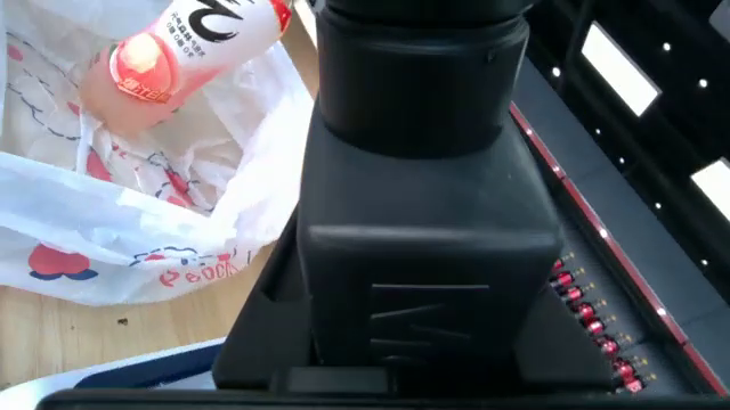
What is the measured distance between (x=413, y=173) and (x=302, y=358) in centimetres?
3.9

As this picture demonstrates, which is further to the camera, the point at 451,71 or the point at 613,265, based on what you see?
the point at 613,265

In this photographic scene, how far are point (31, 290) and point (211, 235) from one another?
3.47 inches

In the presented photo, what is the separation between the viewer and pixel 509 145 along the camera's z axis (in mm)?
65

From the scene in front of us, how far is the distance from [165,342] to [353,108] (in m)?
0.244

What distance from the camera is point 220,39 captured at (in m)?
0.267

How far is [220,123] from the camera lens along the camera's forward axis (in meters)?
0.392

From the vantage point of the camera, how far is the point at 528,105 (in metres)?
2.925

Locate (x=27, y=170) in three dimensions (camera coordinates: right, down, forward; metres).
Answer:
(-0.161, -0.019, 0.179)

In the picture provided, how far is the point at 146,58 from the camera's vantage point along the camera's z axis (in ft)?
0.892

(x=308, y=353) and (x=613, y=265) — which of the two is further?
(x=613, y=265)

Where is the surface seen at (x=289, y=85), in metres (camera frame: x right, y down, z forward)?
(-0.067, -0.113, 0.340)

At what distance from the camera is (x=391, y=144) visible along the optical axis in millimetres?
61

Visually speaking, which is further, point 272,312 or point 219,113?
point 219,113

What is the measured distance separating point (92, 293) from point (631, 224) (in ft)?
10.326

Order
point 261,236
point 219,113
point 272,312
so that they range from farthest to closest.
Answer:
point 219,113 > point 261,236 > point 272,312

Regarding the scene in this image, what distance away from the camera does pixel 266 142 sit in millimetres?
342

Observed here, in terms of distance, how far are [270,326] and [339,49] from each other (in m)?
0.053

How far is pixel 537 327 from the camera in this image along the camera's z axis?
0.074 meters

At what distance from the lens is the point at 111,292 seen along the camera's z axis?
203 mm

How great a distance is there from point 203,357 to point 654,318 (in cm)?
283.5

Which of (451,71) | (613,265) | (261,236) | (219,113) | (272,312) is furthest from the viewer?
(613,265)

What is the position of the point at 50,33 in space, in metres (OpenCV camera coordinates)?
(-0.239, -0.135, 0.283)
